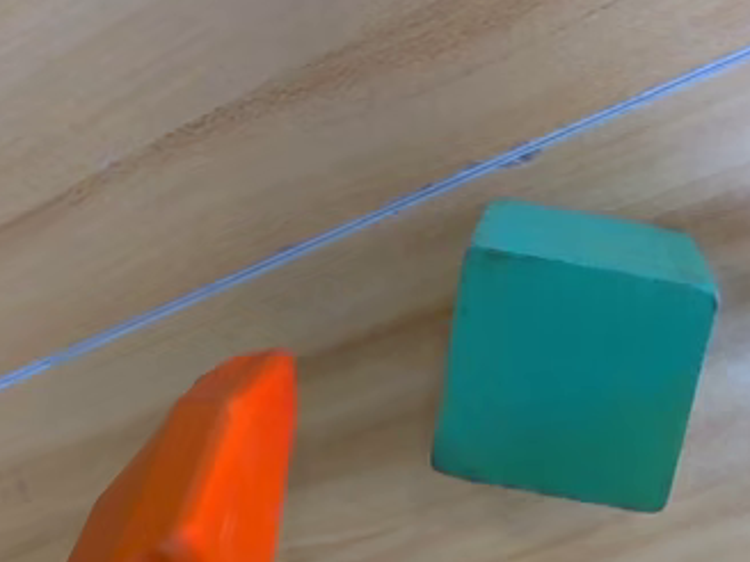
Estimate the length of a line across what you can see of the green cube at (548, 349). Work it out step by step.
Real size ≈ 3.9 cm
Endpoints: (453, 332), (695, 377)
Size in pixels = √((695 − 453)² + (377 − 332)²) = 246 px
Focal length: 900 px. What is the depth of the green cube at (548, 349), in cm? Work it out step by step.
Depth = focal length × real size ÷ size in pixels = 900 × 3.9 ÷ 246 = 14.3 cm
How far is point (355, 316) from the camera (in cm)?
18.6
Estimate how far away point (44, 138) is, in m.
0.180
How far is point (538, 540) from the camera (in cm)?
19.9
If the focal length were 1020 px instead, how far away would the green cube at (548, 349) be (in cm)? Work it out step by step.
Depth = focal length × real size ÷ size in pixels = 1020 × 3.9 ÷ 246 = 16.2 cm
